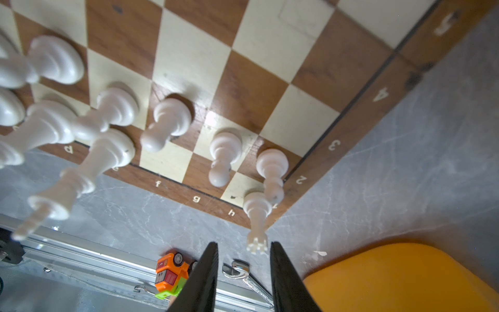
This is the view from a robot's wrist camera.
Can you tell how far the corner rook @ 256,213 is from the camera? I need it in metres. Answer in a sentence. The range from the camera to the corner rook @ 256,213 is 0.096 m.
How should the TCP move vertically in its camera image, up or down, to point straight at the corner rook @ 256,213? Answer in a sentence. In the camera picture, the vertical way to aim at the corner rook @ 256,213 is up.
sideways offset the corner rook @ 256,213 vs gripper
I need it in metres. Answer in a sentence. The side offset from the fingertips to the corner rook @ 256,213 works out to 0.008 m to the right.
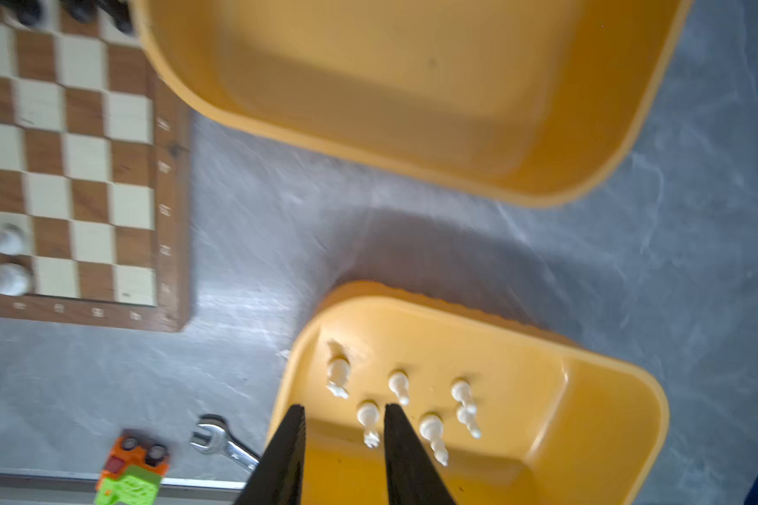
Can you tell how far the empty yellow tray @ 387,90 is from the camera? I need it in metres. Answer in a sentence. The range from the camera to the empty yellow tray is 0.193 m.
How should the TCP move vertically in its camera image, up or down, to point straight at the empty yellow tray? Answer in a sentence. In the camera picture, the vertical way to aim at the empty yellow tray is up.
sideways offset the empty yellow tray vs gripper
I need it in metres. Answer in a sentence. The side offset from the fingertips to the empty yellow tray works out to 0.031 m to the right.
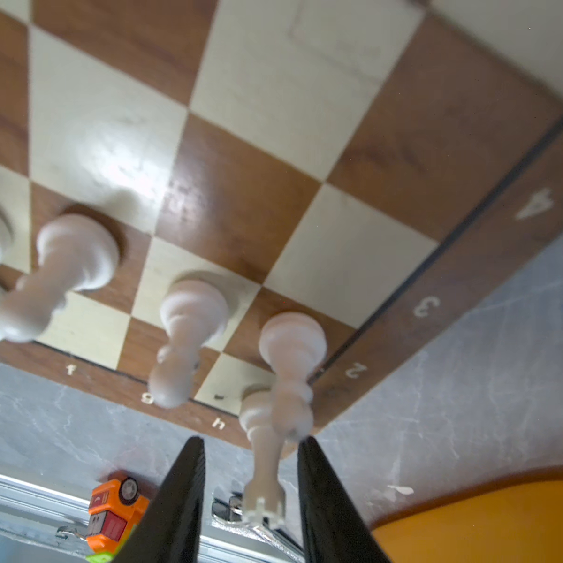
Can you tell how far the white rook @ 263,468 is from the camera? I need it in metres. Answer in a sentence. The range from the camera to the white rook @ 263,468 is 0.078 m.
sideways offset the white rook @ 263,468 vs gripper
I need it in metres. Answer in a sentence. The side offset from the fingertips to the white rook @ 263,468 works out to 0.004 m to the right.
